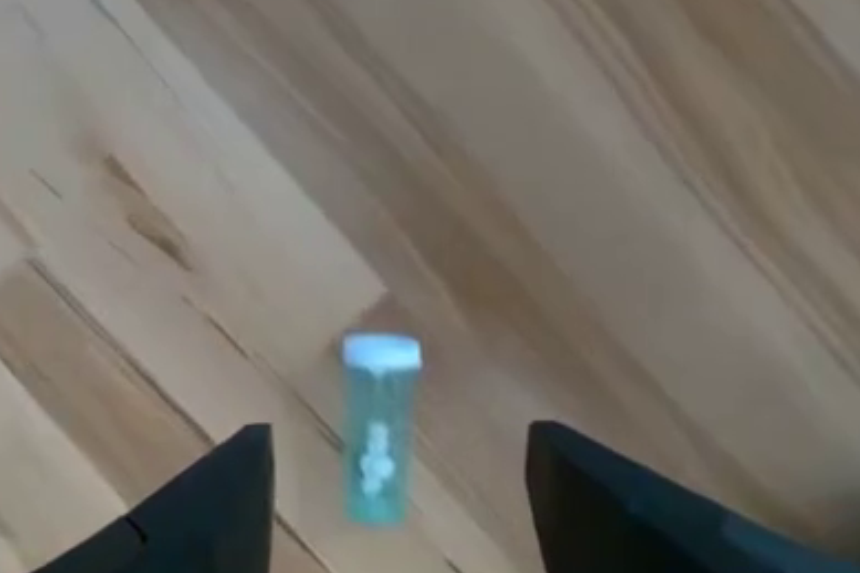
Operator: Hey, how wide's the teal bottle seen at (376, 428) (centimeters)?
Robot: That'd be about 2.5 centimetres.
Operator: how big is the teal bottle seen at (376, 428) lengthwise
Answer in centimeters.
Robot: About 7.4 centimetres, I think.
